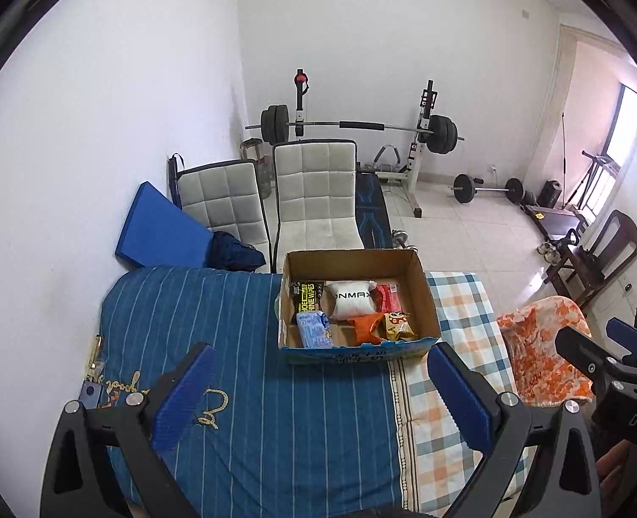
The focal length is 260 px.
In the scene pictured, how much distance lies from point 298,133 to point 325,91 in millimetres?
461

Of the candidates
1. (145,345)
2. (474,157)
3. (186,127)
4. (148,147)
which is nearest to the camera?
(145,345)

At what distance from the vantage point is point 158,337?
561mm

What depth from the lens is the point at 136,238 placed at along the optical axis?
712 millimetres

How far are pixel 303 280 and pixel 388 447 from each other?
1.557 ft

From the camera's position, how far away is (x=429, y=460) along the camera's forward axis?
388 mm

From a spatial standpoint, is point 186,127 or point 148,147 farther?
point 186,127

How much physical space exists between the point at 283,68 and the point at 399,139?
115.9 centimetres

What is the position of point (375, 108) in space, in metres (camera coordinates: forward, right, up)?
(1.898, 0.477, 1.278)

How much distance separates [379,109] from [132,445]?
7.724 feet

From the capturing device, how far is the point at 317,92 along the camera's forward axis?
1817 millimetres

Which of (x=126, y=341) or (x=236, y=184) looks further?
(x=236, y=184)

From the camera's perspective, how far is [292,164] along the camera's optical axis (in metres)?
1.156

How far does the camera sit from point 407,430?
0.442m

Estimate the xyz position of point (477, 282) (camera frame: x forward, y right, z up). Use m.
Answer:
(0.699, 0.497, -0.070)

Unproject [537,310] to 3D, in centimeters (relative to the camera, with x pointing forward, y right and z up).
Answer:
(60.4, 70.8, -15.8)

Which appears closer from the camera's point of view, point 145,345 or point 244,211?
point 145,345

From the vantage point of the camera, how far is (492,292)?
1.519 m

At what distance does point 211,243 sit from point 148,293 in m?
0.499

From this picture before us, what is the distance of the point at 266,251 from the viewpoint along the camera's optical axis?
1.230 meters

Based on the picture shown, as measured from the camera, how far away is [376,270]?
2.258ft

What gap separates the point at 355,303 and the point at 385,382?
0.200 m

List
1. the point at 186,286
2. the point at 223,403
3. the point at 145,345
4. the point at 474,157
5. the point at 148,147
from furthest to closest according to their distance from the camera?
the point at 474,157
the point at 148,147
the point at 186,286
the point at 145,345
the point at 223,403
